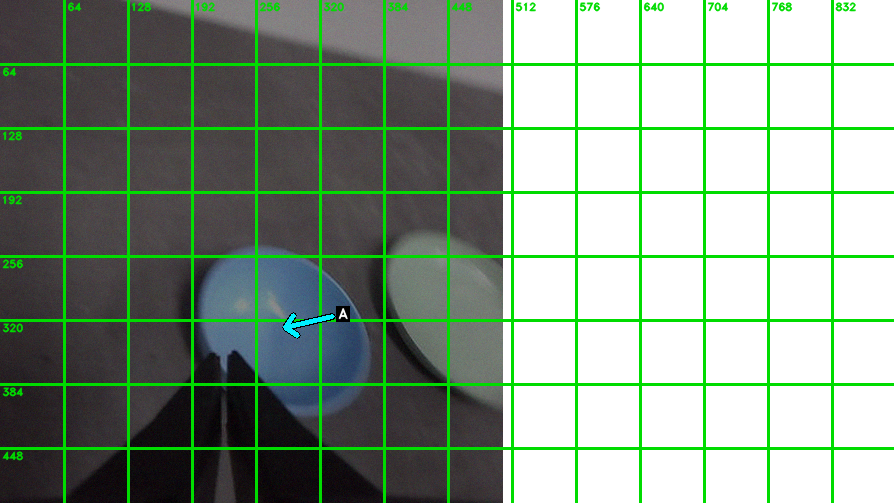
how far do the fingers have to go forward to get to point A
252mm

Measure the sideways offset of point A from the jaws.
51mm to the right

